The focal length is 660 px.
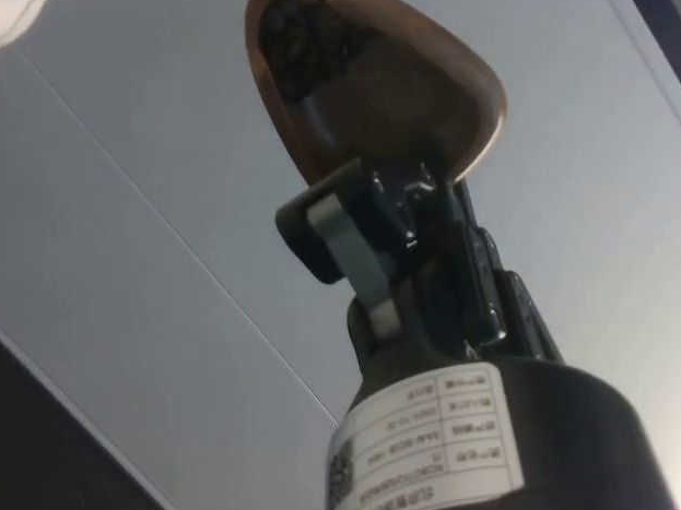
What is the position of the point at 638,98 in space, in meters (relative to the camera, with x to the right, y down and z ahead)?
(0.440, -0.230, 0.992)

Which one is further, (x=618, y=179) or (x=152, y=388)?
(x=152, y=388)

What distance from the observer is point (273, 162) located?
3.451ft

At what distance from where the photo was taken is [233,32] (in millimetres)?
965

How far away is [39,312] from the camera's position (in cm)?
124.5

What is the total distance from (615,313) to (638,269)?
0.304 feet

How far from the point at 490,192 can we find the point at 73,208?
695mm

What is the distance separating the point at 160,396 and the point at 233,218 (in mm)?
427

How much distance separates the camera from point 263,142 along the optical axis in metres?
1.038

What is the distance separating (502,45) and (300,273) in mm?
485

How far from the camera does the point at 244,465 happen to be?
1.357m

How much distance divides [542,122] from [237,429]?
0.806 m

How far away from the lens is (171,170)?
1.077 m

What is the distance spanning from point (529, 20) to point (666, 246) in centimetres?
44.3

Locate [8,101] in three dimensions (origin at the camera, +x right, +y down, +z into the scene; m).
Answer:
(-0.519, -0.240, 1.052)

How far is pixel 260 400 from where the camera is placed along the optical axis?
1.278m

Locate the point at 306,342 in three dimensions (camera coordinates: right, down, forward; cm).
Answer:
(-6.2, 16.0, 120.9)

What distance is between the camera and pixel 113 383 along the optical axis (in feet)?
4.268

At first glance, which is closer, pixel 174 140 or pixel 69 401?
pixel 174 140

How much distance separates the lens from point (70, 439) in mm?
1359

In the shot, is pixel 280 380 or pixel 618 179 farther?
pixel 280 380
